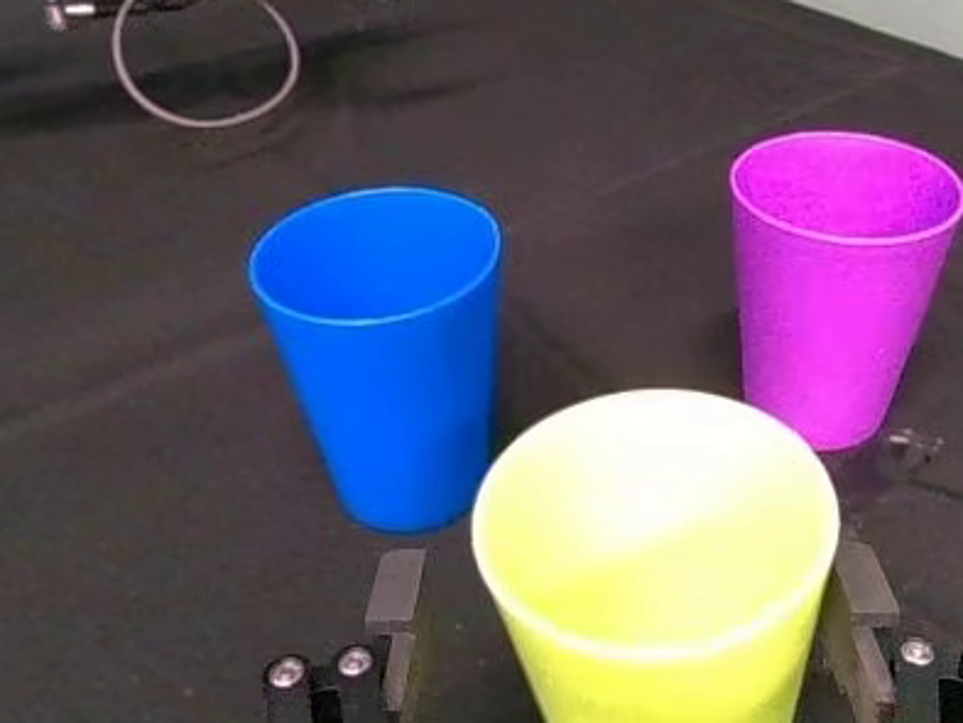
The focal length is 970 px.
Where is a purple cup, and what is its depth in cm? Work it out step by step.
Pixel: (846, 216)
Edge pixels: (849, 133), (849, 444)
Apparent size = 444 - 133 = 311 px
Real size: about 9.4 cm
Depth = focal length * real size / apparent size = 970 * 9.4 / 311 = 29.3 cm
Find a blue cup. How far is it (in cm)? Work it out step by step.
Pixel: (378, 280)
Edge pixels: (376, 189), (376, 528)
Apparent size = 528 - 189 = 339 px
Real size: about 9.4 cm
Depth = focal length * real size / apparent size = 970 * 9.4 / 339 = 26.9 cm
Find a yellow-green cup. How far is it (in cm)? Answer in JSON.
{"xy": [657, 525], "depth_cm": 18.8}
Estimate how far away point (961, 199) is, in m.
0.258
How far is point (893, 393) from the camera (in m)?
0.292
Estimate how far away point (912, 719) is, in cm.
14.4
